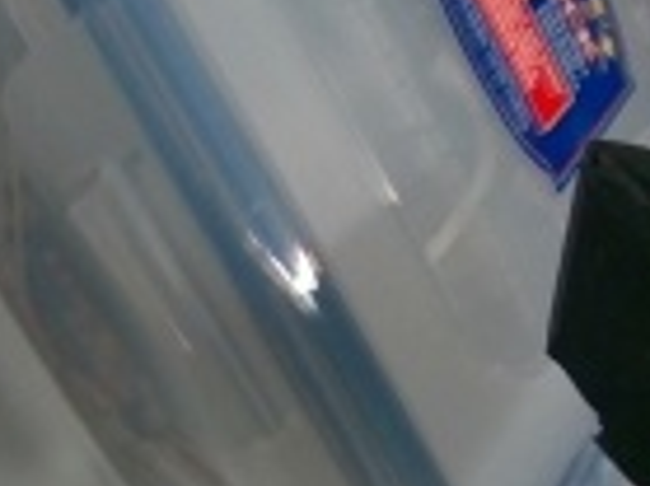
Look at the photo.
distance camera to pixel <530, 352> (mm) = 100
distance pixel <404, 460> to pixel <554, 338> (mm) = 18
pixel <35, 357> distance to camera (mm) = 124
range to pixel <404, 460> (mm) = 95
